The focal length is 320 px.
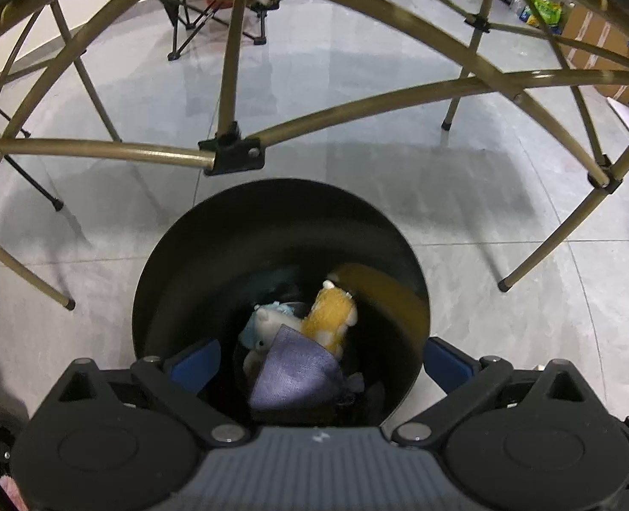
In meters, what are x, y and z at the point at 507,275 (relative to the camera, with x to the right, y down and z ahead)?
(0.366, 0.037, 0.525)

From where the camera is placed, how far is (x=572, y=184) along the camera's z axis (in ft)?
2.13

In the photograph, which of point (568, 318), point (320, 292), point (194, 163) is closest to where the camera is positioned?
point (194, 163)

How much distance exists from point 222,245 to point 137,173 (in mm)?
493

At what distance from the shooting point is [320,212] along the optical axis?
0.947ft

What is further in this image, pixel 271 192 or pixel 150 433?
pixel 271 192

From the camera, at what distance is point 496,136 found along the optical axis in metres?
0.71

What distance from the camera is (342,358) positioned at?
37.9 cm

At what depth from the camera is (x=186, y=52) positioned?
0.91 m

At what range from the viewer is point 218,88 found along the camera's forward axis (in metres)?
0.78

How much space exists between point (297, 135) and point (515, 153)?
2.396 ft

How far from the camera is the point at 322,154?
64.8cm

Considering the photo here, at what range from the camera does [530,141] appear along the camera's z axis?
71.4 cm

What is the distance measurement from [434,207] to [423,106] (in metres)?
0.34

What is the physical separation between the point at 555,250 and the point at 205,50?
1.21 metres

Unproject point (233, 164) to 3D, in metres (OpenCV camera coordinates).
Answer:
(-0.061, -0.069, 0.228)

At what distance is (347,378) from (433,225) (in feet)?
1.14

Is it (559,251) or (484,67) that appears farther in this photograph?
(559,251)

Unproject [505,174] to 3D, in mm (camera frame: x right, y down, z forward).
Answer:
(455, -197, 645)

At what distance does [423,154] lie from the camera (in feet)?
2.16

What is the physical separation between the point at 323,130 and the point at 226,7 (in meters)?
1.05

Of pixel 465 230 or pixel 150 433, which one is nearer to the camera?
pixel 150 433

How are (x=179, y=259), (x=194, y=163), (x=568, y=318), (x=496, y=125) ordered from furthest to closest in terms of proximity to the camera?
(x=496, y=125) > (x=568, y=318) > (x=179, y=259) > (x=194, y=163)
